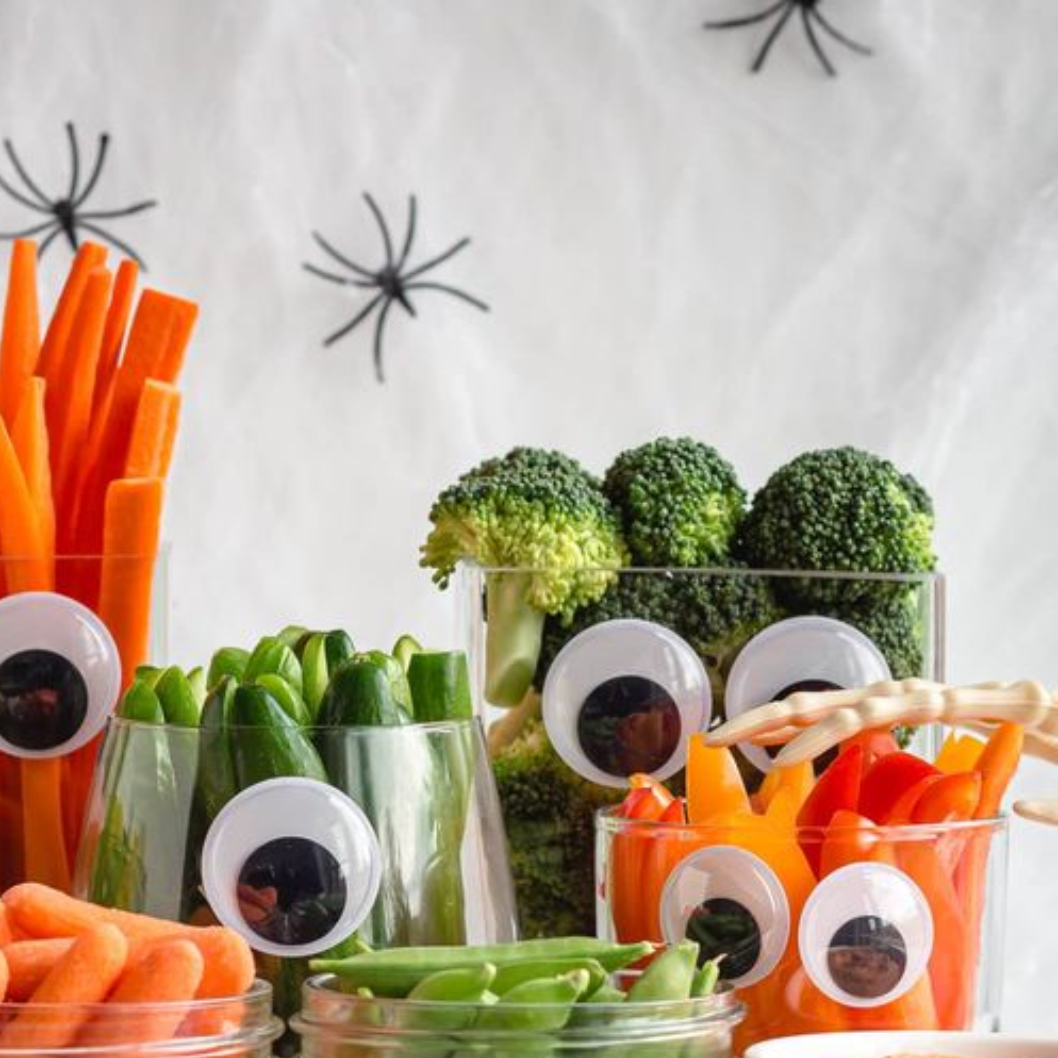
What's the as-the-crow-flies distance from the glass of cucumber spears @ x=303, y=814 to the glass of red pepper strips @ x=827, y=886?
Options: 19.9 centimetres | 12.2 centimetres
12.2 centimetres
depth of the glass of cucumber spears @ x=303, y=814
Options: 32.6 centimetres | 86.5 centimetres | 140.9 centimetres | 53.1 centimetres
86.5 centimetres
Say the depth of pixel x=580, y=799.
Options: 97.9 centimetres | 289.4 centimetres | 56.9 centimetres | 168.3 centimetres
97.9 centimetres
camera to the glass of red pepper strips @ x=827, y=886 distance pls
Options: 36.7 centimetres | 56.5 centimetres | 87.1 centimetres | 134.3 centimetres
87.1 centimetres
At what distance from the camera does pixel x=880, y=537 appear?
Options: 97.5 centimetres | 46.7 centimetres
97.5 centimetres
the camera and pixel x=635, y=605 more than 50 centimetres apart?
Options: Yes | No
Yes
